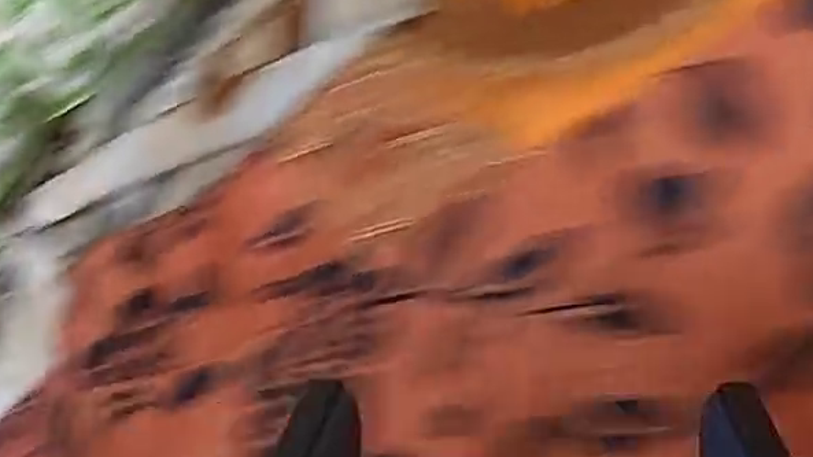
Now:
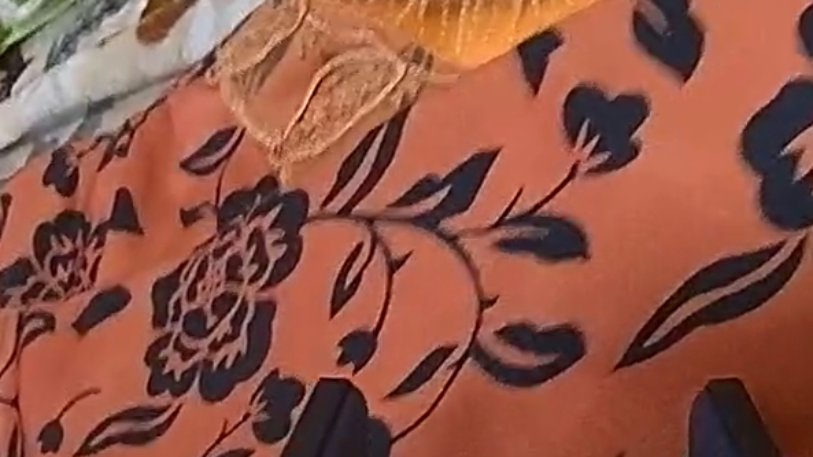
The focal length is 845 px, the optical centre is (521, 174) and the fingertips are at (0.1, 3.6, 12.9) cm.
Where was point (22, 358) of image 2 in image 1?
[112, 437]
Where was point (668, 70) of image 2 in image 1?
[725, 146]
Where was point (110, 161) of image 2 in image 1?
[185, 237]
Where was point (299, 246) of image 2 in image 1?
[385, 323]
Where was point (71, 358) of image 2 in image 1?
[164, 436]
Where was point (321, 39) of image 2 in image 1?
[388, 116]
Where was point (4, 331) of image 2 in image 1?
[90, 409]
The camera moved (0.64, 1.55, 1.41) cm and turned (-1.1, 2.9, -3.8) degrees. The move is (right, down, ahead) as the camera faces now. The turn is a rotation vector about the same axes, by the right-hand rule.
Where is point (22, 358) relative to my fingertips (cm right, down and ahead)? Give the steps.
In image 1: (112, 437)
Lens distortion: large, but it has little effect on this depth
Without the rotation = (112, 437) rotated by (1.1, -2.9, 3.8) degrees = (44, 396)
Parallax in y = 396 - 358 = 38 px
Pixels from centre = 396 - 174 = 222 px
Depth = (focal length * move down - pixels from centre * move ahead) / parallax = (845 * 1.55 - 222 * 1.41) / 38 = (1309.75 - 313.02) / 38 = 996.73 / 38 = 26.2 cm
Right of the camera: about -18.1 cm
Down from the camera: about 6.7 cm
From the fingertips = (right, down, depth) - fingertips = (-18.1, 6.7, 26.2) - (0.1, 3.6, 12.9) = (-18.2, 3.1, 13.3) cm
Between the fingers? no
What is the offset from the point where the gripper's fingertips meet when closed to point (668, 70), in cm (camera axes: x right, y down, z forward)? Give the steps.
In image 1: (725, 146)
Lens distortion: small
Without the rotation = (725, 146) rotated by (1.1, -2.9, 3.8) degrees = (682, 142)
Parallax in y = 142 - 70 = 72 px
Pixels from centre = 142 - 174 = -32 px
Depth = (focal length * move down - pixels from centre * move ahead) / parallax = (845 * 1.55 - (-32) * 1.41) / 72 = (1309.75 - (-45.12)) / 72 = 1354.87 / 72 = 18.8 cm
Right of the camera = (x - centre x) * depth / focal length = (668 - 521) * 18.8 / 845 = 3.3 cm
Down from the camera = (y - centre y) * depth / focal length = (70 - 174) * 18.8 / 845 = -2.3 cm
From the fingertips = (right, down, depth) - fingertips = (3.3, -2.3, 18.8) - (0.1, 3.6, 12.9) = (3.2, -5.9, 5.9) cm
Between the fingers? no
